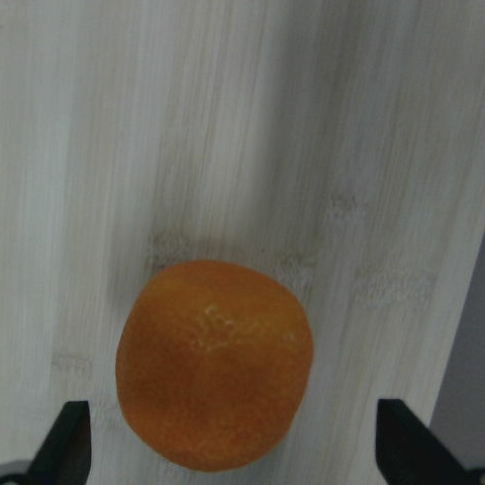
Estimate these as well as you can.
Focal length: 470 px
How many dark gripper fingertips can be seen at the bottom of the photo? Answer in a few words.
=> Two fingertips
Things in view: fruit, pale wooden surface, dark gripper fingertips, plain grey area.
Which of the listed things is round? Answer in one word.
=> Fruit
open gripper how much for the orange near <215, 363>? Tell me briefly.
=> It's about 6 cm across.
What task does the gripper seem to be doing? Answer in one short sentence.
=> It seems to be moving in to pick up the orange.
